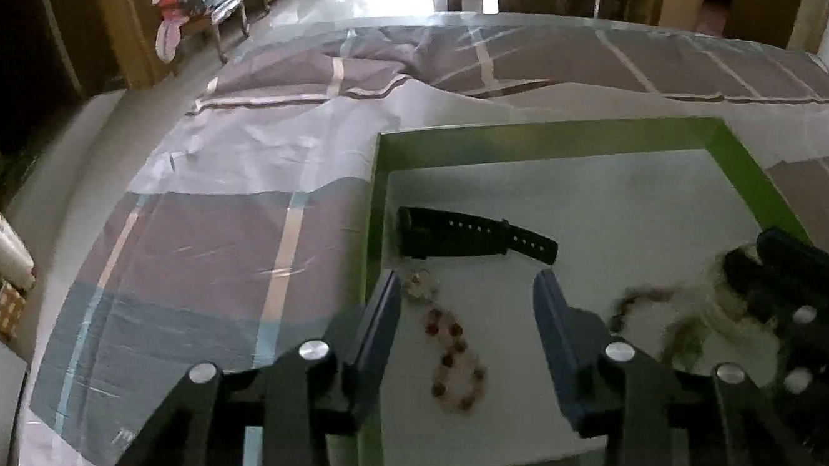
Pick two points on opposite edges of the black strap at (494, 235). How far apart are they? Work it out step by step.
Physical size ≈ 9.8 cm
Endpoints: (399, 232), (548, 238)
Size in the image = sqrt((548 - 399)^2 + (238 - 232)^2) = 149 px
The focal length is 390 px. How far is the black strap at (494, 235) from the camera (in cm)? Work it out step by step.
Distance from the camera = focal length * physical size / size in the image = 390 * 9.8 / 149 = 25.7 cm
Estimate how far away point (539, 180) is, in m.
0.275
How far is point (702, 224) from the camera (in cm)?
24.6
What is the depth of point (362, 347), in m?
0.081
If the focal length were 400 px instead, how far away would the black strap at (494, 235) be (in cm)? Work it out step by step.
Distance from the camera = focal length * physical size / size in the image = 400 * 9.8 / 149 = 26.3 cm
